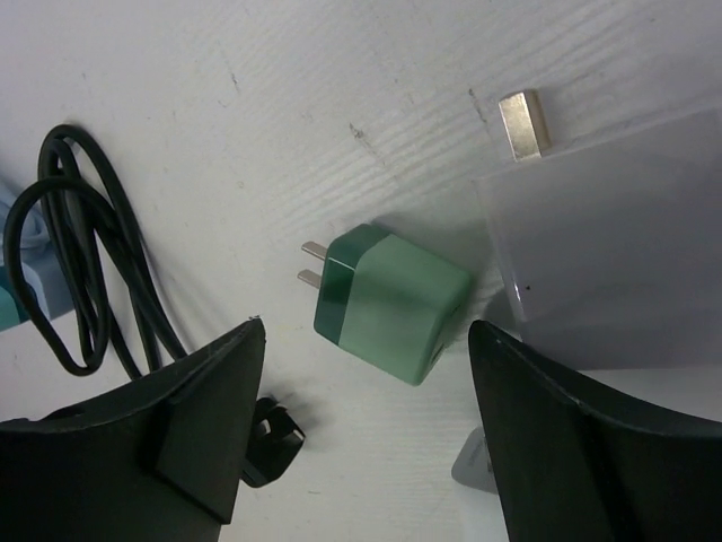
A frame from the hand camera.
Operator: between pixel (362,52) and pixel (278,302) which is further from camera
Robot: pixel (278,302)
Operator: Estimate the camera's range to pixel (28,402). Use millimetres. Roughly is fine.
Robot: 521mm
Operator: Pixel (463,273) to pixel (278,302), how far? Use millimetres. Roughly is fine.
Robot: 104mm
